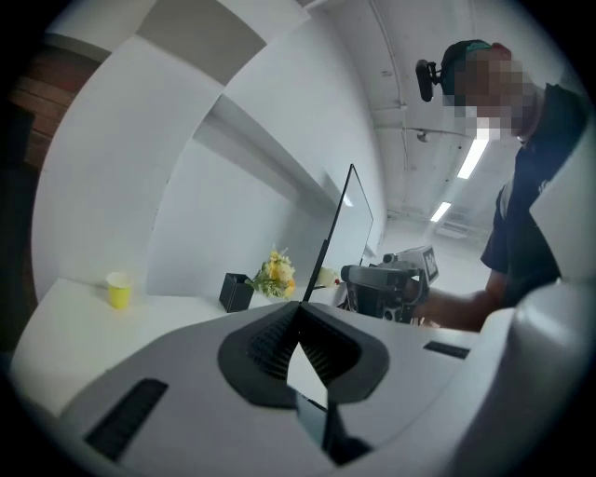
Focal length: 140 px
The z-distance from the camera to the point at (301, 173) is 830mm.
Relative to the camera, the point at (339, 176) sits at a depth of 1106mm.
Looking through the camera, the point at (258, 160) is about 694mm away.
Taking depth into account, the point at (258, 160) and the point at (389, 164) are 2816mm apart.
The point at (306, 284) and the point at (389, 164) differ in depth, and the closer of them is the point at (306, 284).
From the look of it, the point at (387, 198) is 3564mm from the camera.
